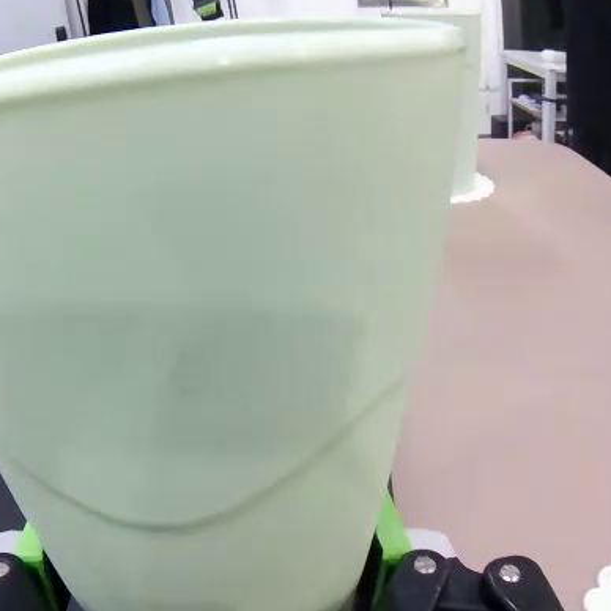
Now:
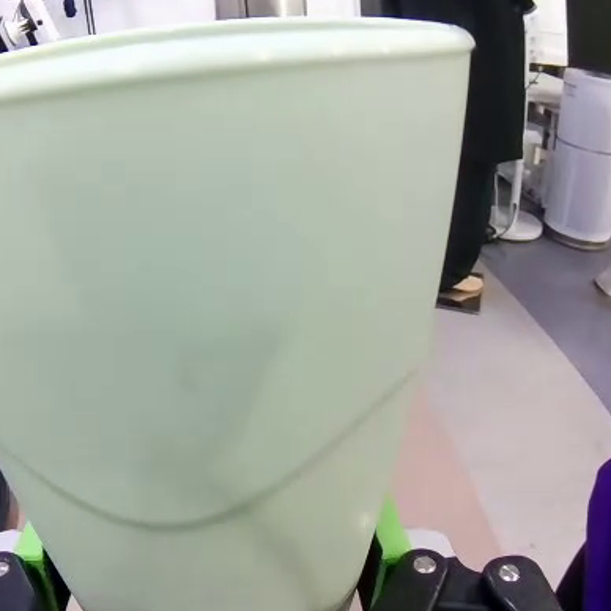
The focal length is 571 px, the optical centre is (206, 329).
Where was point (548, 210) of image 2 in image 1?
out of view
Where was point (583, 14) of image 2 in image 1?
out of view
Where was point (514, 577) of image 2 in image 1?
on the gripper
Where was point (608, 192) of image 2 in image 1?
out of view
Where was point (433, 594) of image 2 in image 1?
on the gripper
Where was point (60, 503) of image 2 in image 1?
on the gripper
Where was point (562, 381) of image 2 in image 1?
out of view
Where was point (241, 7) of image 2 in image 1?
out of view
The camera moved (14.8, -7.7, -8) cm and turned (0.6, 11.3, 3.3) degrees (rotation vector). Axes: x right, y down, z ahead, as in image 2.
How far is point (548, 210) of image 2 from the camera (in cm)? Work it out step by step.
Same point in image 1: out of view, so can't triangulate
Estimated depth ≈ 249.6 cm
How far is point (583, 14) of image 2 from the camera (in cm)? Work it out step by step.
Same point in image 1: out of view, so can't triangulate
Estimated depth ≈ 295.3 cm
